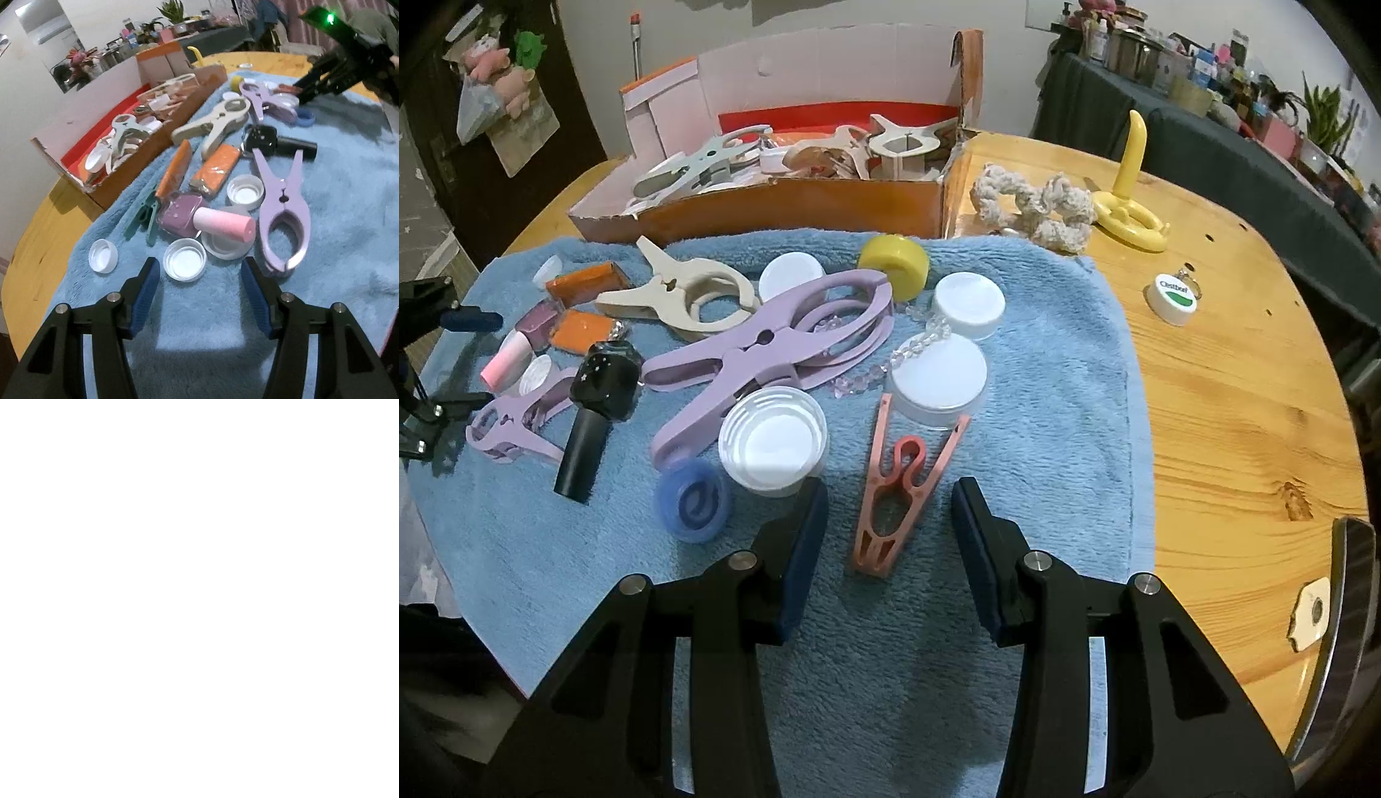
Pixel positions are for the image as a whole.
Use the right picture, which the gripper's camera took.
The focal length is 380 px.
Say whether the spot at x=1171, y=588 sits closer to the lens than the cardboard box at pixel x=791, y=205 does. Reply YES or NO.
YES
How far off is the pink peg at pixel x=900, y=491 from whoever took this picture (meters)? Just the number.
0.122
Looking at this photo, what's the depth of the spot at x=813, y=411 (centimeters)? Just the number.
12.8
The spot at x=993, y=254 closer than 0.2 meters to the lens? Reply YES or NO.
YES
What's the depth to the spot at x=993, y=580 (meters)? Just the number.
0.073
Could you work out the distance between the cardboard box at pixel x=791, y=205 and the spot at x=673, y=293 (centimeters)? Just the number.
6.9
